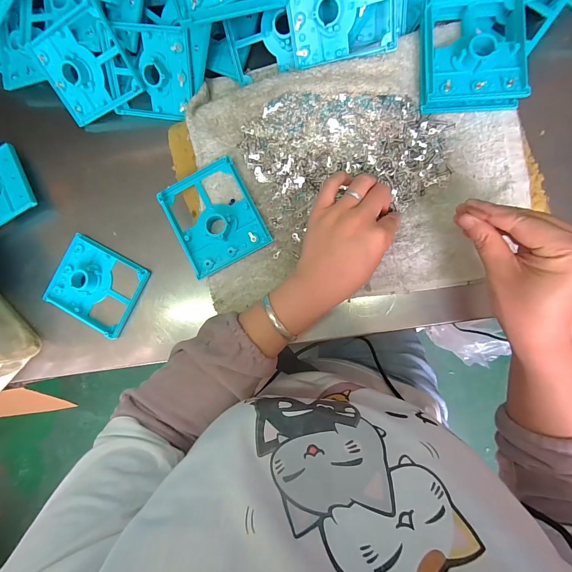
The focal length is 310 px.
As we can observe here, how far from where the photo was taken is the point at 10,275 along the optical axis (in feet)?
1.398

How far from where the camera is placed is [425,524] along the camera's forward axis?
0.186 meters

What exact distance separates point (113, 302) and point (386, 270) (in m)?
0.345

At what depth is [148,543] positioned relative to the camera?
0.557ft

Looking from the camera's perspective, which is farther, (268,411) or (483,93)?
(483,93)

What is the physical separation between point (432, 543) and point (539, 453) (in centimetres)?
15.5

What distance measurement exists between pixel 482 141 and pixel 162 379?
413mm

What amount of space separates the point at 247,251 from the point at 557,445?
332mm

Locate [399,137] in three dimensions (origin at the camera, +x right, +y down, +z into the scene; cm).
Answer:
(12.4, -16.2, 34.5)

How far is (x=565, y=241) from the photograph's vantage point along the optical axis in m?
0.216

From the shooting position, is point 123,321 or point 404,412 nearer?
point 404,412

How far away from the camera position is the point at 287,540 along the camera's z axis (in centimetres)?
17.6

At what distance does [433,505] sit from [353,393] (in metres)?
0.127

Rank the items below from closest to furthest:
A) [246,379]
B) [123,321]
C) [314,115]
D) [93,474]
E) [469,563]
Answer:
1. [469,563]
2. [93,474]
3. [246,379]
4. [314,115]
5. [123,321]

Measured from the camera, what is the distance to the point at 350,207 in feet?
0.960

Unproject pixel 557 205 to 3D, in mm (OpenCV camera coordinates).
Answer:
(336, -99, 390)

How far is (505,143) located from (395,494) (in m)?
0.358

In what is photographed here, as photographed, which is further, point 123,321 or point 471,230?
point 123,321

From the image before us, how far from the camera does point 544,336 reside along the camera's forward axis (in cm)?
24.2

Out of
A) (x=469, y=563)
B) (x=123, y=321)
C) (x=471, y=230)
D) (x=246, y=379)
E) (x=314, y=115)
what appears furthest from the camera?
(x=123, y=321)

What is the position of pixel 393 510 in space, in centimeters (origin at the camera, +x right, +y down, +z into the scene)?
(6.6, 13.8, 19.3)

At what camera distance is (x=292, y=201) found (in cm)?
36.5

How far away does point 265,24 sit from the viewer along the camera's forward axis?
0.371 metres
